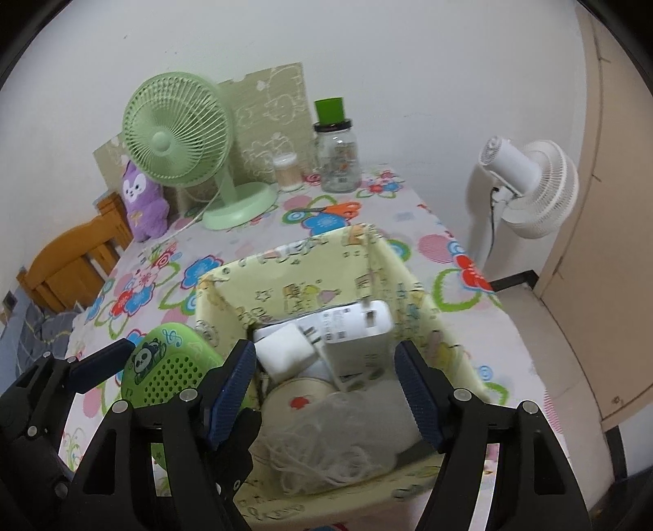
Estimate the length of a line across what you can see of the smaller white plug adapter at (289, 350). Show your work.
Physical span ≈ 4.6 cm
Endpoints: (262, 367), (307, 339)
Span in the image = √((307 - 262)² + (367 - 339)²) = 53 px
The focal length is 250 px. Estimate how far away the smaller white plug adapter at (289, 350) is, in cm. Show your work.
Depth = focal length × physical span / span in the image = 250 × 4.6 / 53 = 21.7 cm
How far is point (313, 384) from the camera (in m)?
0.196
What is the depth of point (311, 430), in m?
0.133
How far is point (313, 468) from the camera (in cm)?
12.2
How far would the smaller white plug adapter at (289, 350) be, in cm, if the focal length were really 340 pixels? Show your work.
Depth = focal length × physical span / span in the image = 340 × 4.6 / 53 = 29.5 cm
